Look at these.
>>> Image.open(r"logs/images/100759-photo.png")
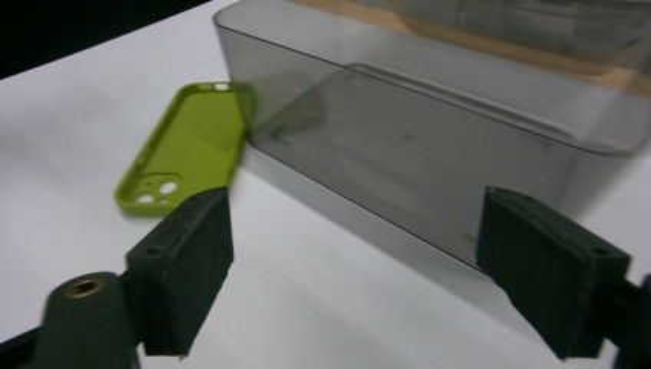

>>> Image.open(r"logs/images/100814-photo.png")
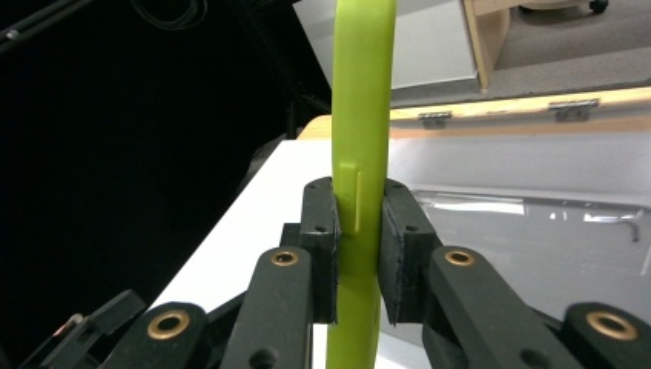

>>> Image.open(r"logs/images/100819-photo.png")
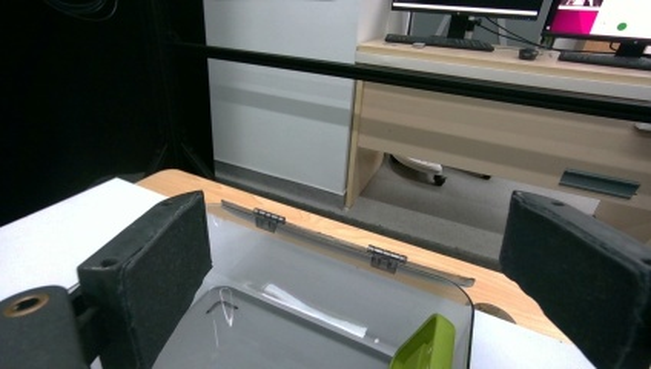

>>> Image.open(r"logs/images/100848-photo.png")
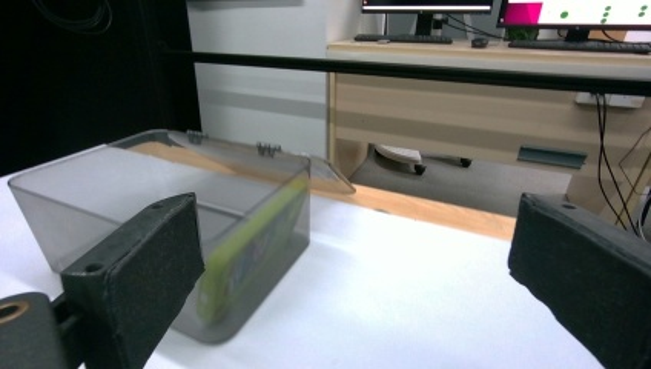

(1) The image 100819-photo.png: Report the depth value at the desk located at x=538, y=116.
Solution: 113 cm from the camera.
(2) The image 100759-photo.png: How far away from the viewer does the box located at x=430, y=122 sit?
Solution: 15 cm from the camera.
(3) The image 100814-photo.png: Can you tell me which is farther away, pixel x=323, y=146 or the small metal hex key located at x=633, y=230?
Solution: The farther one is pixel x=323, y=146.
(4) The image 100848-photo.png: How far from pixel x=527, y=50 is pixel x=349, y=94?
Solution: 69 cm or so.
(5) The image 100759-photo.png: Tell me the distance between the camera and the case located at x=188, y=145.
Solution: Maybe 27 cm.
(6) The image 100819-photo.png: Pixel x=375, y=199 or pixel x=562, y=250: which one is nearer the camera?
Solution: pixel x=562, y=250
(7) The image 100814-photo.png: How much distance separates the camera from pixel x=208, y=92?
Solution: About 141 cm from the camera.
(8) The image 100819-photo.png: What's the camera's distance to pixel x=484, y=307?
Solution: Maybe 36 cm.
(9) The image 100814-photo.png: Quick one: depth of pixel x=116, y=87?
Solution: Roughly 114 cm from the viewpoint.
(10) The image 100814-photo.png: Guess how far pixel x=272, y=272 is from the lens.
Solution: Depth: 6 cm.
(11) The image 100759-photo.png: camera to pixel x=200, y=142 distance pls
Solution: 27 cm from the camera.
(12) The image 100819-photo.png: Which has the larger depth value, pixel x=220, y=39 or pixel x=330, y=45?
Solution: Pixel x=220, y=39.
